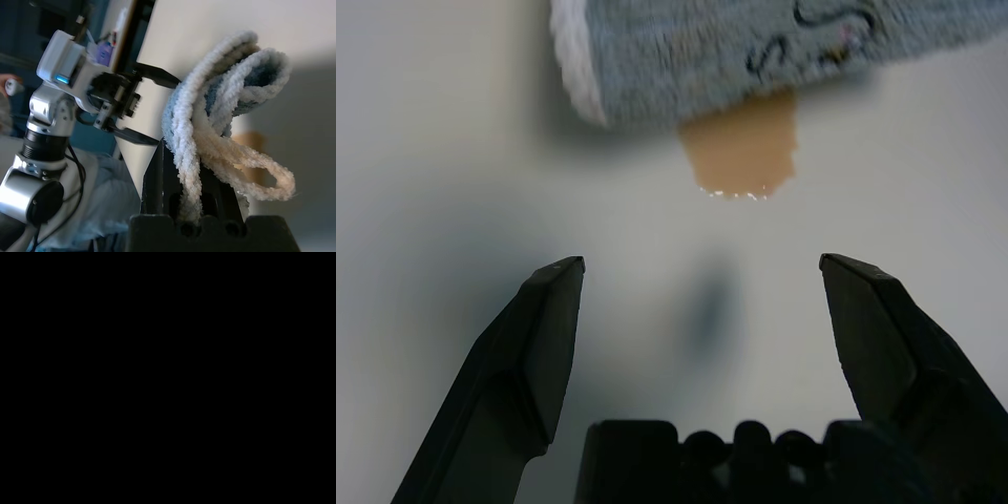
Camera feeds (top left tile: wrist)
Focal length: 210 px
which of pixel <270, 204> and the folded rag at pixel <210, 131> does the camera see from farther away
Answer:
pixel <270, 204>
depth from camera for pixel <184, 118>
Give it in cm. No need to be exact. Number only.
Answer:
9
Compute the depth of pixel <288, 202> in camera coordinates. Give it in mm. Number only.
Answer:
167
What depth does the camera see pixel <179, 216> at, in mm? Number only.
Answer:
78
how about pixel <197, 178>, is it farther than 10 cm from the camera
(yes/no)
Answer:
No
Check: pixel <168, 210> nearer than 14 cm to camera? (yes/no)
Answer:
Yes
